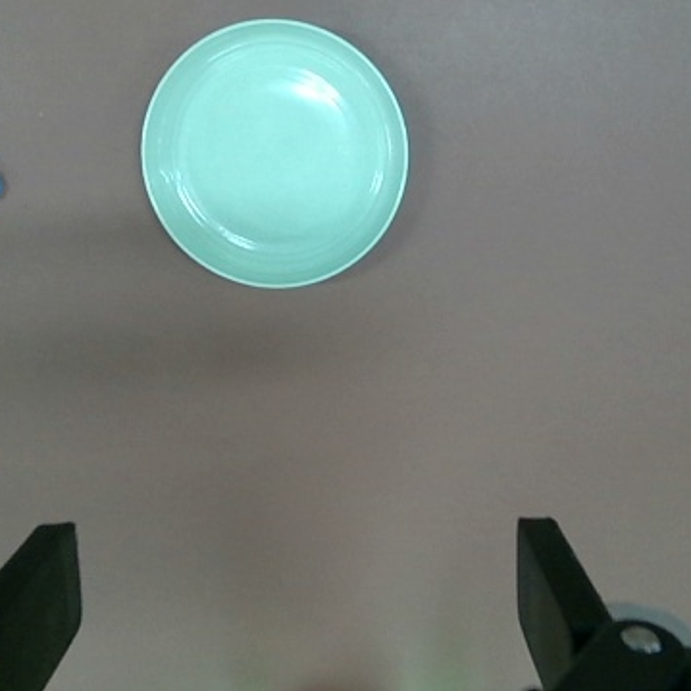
Report the distance the green plate at pixel (276, 133) lies ahead of the fingertips along the gripper's heading. No need to be exact. Reply in plain English.
Something like 423 mm.
you need to point at the green plate at pixel (276, 133) - up or down in your camera picture? Reply in plain English.
Camera frame says up.
Is the green plate at pixel (276, 133) located on the left relative to the gripper in this image? Write 1 for yes and 0 for no.
1
